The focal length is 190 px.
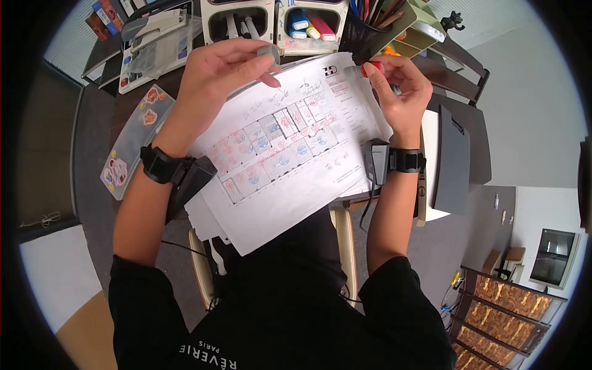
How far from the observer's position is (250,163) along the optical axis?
253 mm

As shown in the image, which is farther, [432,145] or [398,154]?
[432,145]

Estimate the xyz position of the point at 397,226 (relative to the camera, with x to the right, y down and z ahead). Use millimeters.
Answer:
(164, 72, 298)

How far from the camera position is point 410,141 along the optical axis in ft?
0.790

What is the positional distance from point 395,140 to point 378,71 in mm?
108

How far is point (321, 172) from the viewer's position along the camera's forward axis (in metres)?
0.280

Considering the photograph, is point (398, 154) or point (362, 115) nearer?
point (398, 154)

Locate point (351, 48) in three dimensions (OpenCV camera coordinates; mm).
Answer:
(88, -255, 278)

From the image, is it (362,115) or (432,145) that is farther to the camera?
(432,145)

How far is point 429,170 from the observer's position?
1.435ft

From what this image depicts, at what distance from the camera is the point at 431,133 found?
0.437 m

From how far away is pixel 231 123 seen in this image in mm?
244

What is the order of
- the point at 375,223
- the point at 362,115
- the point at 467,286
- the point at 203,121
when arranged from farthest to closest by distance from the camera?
the point at 467,286
the point at 375,223
the point at 362,115
the point at 203,121

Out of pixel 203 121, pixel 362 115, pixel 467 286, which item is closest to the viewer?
pixel 203 121

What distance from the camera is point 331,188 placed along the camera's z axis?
0.285 metres

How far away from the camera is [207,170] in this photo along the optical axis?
20.4 centimetres

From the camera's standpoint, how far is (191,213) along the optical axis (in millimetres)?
243

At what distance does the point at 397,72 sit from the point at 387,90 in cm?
5.9

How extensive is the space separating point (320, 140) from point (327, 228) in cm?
34.0

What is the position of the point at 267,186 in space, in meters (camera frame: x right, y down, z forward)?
(-0.050, 0.002, 0.261)

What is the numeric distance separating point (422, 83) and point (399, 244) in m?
0.269

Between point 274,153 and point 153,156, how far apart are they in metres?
0.159

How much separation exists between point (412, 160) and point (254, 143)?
9.13 inches
